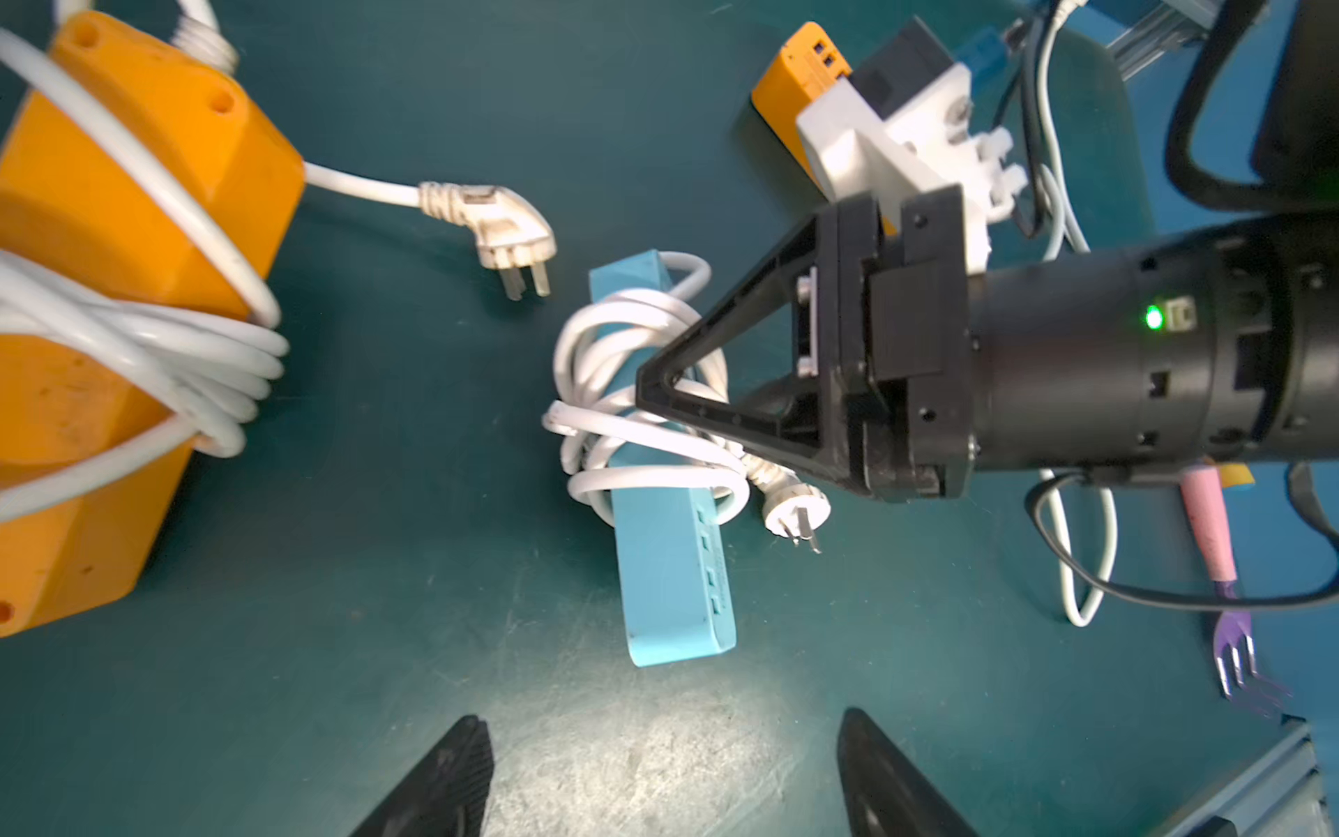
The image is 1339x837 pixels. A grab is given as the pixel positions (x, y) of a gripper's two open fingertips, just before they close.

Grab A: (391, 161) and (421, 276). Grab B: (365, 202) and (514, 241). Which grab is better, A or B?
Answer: A

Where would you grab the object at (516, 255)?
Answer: [[412, 282], [473, 167]]

